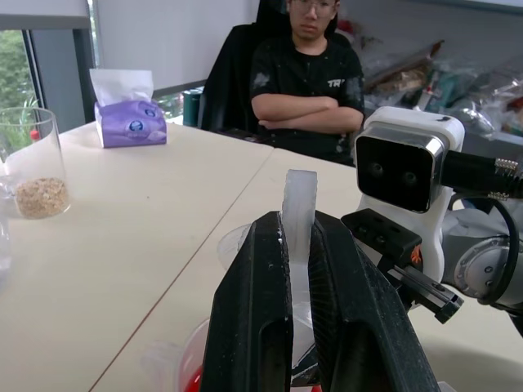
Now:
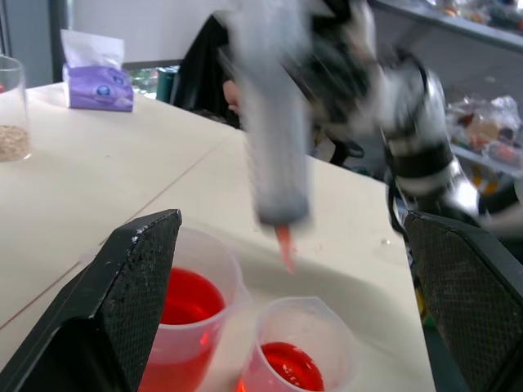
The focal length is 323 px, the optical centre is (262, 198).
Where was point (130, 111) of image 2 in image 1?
[164, 143]
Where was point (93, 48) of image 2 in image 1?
[122, 84]
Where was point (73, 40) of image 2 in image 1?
[102, 78]
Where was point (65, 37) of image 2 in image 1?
[94, 76]
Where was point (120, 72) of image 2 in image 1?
[151, 104]
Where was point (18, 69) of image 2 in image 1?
[50, 120]
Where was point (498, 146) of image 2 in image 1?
out of view
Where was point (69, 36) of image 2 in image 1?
[97, 74]
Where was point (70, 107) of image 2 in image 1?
[104, 147]
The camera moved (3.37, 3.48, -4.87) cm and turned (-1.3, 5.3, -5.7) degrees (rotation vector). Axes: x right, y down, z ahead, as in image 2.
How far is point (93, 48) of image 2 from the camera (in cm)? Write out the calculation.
Same point in image 1: (122, 84)
Lens distortion: small
Without the rotation = (122, 84) rotated by (1.3, -5.3, 5.7) degrees = (97, 55)
Disparity in y = 55 - 48 = 7 px, too small to triangulate
Estimated depth ≈ 59.0 cm
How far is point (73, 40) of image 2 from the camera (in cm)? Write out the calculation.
Same point in image 1: (102, 78)
Lens distortion: small
Without the rotation = (102, 78) rotated by (1.3, -5.3, 5.7) degrees = (75, 45)
Disparity in y = 45 - 40 = 5 px, too small to triangulate
Estimated depth ≈ 57.1 cm
